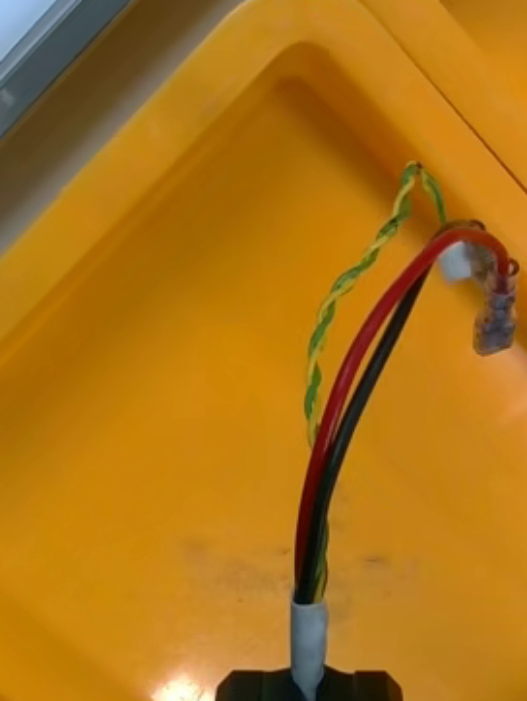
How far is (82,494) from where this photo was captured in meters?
0.31

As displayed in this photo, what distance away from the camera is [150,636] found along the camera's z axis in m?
0.33

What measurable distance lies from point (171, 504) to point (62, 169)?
135mm

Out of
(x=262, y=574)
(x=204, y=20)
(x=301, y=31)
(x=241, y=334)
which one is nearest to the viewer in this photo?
(x=301, y=31)

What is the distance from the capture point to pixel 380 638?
12.97 inches

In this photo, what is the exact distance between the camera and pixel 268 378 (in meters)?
0.29

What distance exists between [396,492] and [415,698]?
102 millimetres

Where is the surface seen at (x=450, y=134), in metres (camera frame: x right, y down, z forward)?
(0.051, -0.059, 0.205)

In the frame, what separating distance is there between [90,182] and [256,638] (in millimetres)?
210

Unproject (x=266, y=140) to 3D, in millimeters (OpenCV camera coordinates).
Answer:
(1, -74, 269)

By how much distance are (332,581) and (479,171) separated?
187mm

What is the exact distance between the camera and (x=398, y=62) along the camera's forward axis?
200 mm

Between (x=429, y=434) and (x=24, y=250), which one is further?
(x=429, y=434)

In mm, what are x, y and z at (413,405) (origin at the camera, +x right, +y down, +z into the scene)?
(59, 21, 298)

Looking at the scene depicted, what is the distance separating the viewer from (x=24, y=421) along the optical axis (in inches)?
11.75

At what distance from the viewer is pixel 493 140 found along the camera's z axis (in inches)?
8.14

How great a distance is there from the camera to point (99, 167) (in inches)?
8.15

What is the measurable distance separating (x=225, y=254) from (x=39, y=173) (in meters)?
0.07

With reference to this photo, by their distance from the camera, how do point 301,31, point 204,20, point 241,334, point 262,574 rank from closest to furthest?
1. point 301,31
2. point 204,20
3. point 241,334
4. point 262,574

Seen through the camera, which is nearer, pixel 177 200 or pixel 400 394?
pixel 177 200

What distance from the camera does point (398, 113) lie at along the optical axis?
204 millimetres

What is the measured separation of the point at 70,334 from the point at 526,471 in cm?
18.8

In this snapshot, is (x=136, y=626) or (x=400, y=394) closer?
(x=400, y=394)
